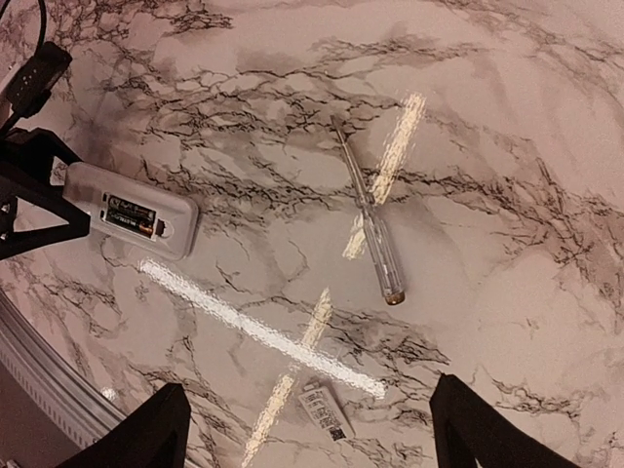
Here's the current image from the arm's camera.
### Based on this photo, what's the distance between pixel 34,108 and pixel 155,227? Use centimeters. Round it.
14 centimeters

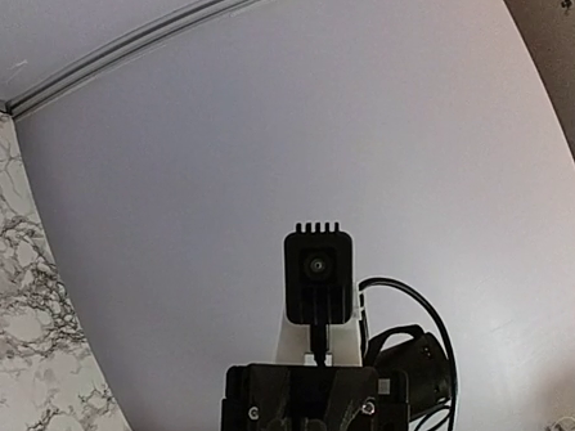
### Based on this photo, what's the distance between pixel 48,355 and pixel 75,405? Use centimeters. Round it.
9 centimeters

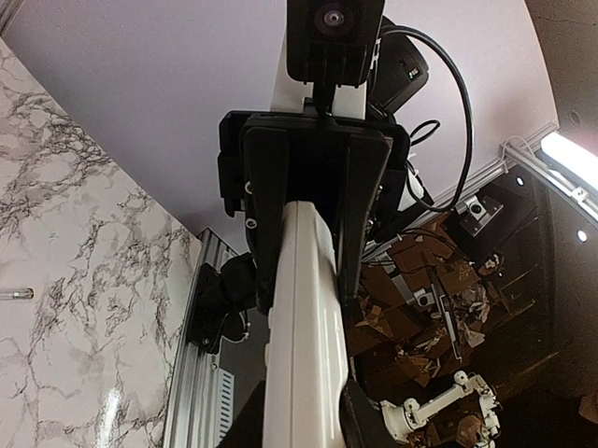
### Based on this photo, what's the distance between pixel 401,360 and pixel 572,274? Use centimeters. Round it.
213 centimeters

